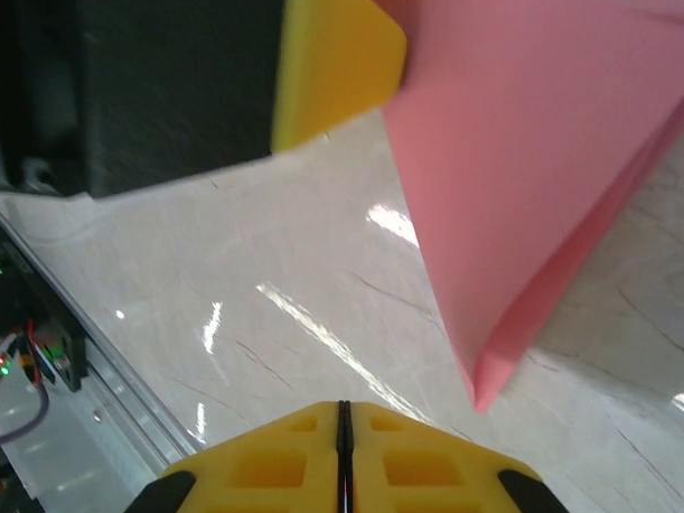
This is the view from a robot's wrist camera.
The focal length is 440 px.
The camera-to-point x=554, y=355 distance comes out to 10.2 centimeters.
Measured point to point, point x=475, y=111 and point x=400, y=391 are 8.4 centimeters apart.
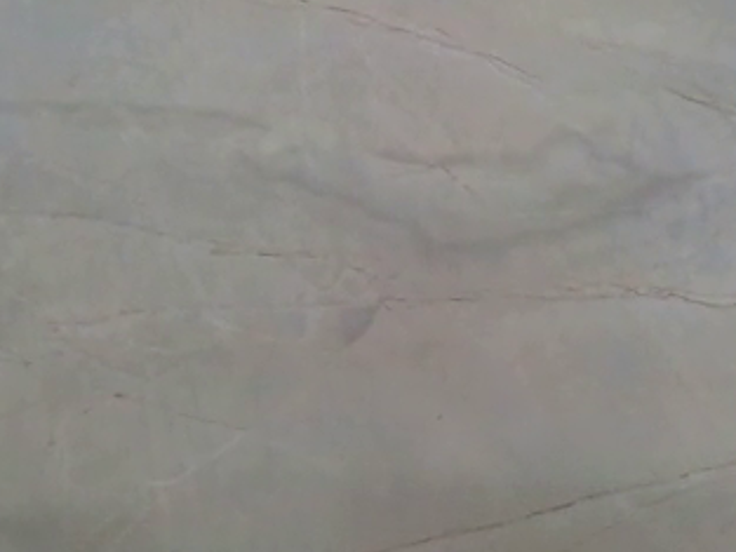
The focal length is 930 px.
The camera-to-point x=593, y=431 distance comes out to 16.6 centimeters.
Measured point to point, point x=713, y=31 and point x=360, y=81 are 9.5 centimeters apart.
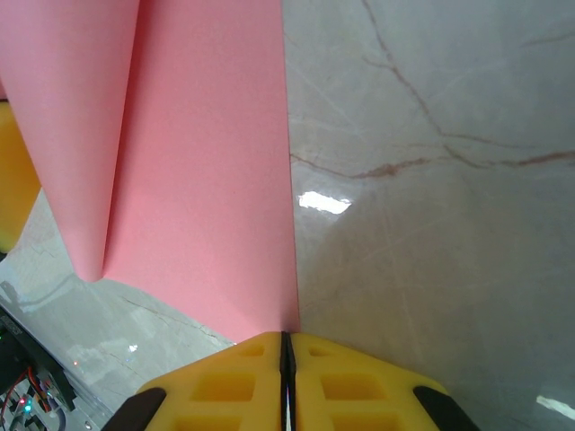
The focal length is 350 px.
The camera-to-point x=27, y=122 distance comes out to 7.8 centimeters.
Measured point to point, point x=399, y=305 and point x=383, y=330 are 0.8 centimeters apart.
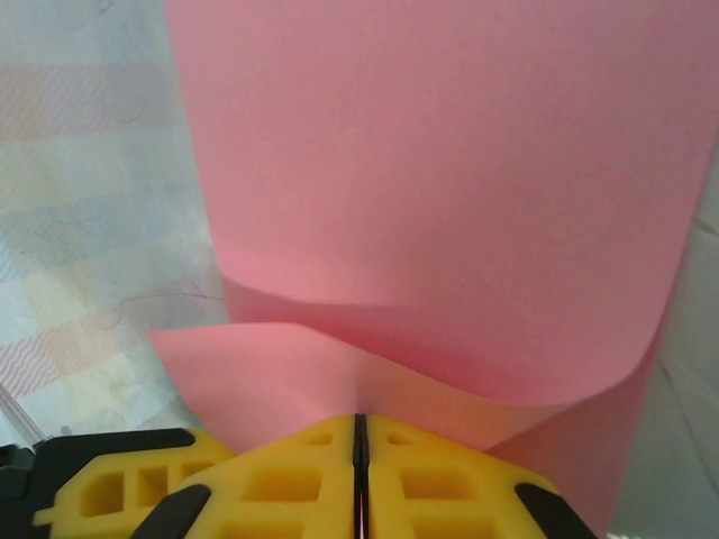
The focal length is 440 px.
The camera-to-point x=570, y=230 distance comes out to 6.0 centimeters.
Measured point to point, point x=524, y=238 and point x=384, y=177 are 2.5 centimeters apart.
